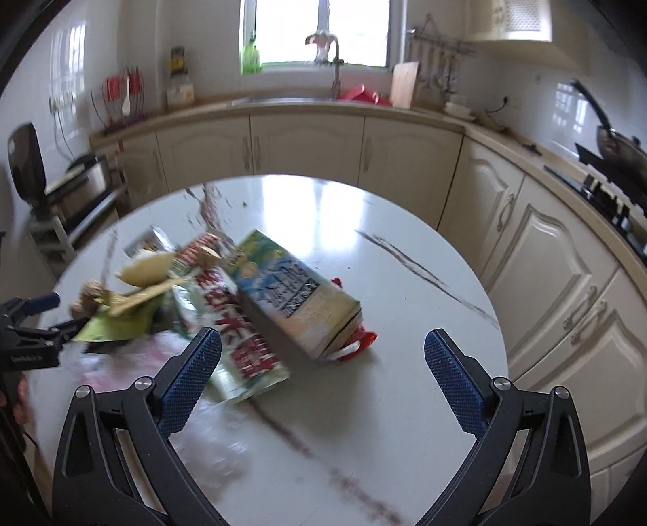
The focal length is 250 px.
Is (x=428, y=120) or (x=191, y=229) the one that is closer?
(x=191, y=229)

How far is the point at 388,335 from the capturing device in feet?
0.636

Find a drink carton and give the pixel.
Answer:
(291,291)

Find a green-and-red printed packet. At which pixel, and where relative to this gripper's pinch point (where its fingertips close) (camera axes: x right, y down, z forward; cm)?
(239,344), offset (-5.9, 2.3, 3.6)

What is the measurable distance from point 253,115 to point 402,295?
2.760ft

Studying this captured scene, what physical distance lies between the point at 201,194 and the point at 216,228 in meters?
0.126

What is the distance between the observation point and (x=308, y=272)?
0.176 meters

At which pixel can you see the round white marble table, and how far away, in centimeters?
(404, 283), 23.9 centimeters

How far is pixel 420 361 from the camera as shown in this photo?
0.573ft

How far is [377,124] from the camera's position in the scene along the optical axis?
0.797 metres

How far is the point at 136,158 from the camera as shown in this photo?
2.650ft

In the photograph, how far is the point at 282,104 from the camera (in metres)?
0.750

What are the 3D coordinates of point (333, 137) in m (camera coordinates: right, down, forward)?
(0.047, -0.451, 0.836)

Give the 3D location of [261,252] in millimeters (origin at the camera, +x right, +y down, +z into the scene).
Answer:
(-47, -7, 196)

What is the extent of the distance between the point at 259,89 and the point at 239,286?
4.447 feet

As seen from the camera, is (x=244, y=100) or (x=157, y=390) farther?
(x=244, y=100)

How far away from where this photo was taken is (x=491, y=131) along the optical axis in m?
0.874

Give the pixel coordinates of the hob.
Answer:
(597, 195)

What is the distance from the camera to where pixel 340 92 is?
107.9 cm

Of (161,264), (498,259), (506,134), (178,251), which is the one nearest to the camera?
(161,264)

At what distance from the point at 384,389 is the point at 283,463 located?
0.287 ft
